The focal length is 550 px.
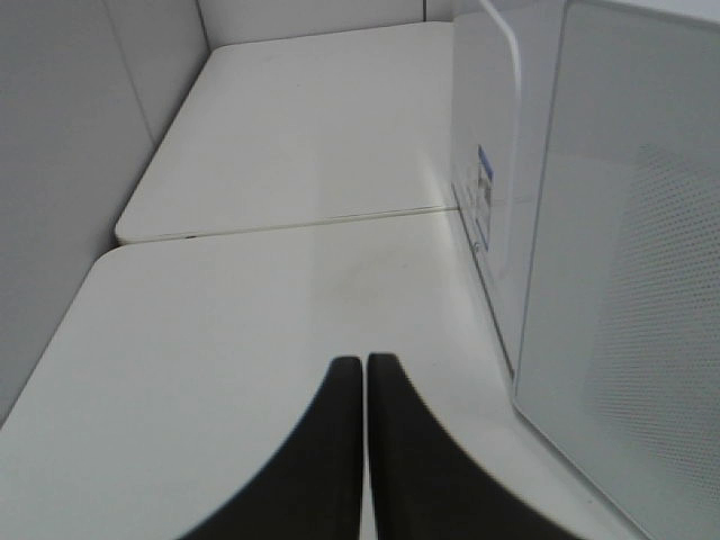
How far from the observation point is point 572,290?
26.9 cm

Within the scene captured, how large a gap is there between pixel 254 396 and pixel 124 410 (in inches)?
3.57

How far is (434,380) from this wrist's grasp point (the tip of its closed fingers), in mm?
273

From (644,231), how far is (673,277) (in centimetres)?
2.0

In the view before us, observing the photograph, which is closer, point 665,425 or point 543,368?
point 665,425

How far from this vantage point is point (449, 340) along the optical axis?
0.41 meters

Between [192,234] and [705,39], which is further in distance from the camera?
[192,234]

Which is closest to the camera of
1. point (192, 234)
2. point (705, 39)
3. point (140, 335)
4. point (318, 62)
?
point (705, 39)

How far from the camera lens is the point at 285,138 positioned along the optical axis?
27.86 inches

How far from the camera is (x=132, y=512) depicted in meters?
0.33

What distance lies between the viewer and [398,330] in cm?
42.2

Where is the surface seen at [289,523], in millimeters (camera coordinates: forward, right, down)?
(64, -8, 32)

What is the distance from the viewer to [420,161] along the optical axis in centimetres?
62.7

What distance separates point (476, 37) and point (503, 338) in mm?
202

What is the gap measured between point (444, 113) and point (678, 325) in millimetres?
544

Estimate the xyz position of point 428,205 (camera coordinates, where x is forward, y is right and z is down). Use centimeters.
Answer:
(55.5, 7.0, -4.0)

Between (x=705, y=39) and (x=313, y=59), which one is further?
(x=313, y=59)

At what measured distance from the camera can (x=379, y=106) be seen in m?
0.76

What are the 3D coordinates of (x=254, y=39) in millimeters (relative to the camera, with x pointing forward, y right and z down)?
(1040, -192, -383)

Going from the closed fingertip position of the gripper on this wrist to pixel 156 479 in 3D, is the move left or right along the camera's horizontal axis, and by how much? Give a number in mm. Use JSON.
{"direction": "left", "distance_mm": 122}

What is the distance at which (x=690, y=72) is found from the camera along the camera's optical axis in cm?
17.7

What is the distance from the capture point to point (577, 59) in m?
0.22

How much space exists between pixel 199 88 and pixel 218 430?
65.3 centimetres

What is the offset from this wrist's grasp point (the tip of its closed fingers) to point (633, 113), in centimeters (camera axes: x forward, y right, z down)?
(8.1, 10.0, -7.9)

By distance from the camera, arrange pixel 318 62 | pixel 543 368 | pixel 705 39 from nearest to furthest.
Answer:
pixel 705 39, pixel 543 368, pixel 318 62

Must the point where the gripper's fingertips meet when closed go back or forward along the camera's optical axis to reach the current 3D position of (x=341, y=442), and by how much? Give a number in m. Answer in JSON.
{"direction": "back", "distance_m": 0.037}

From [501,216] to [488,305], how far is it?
0.11 m
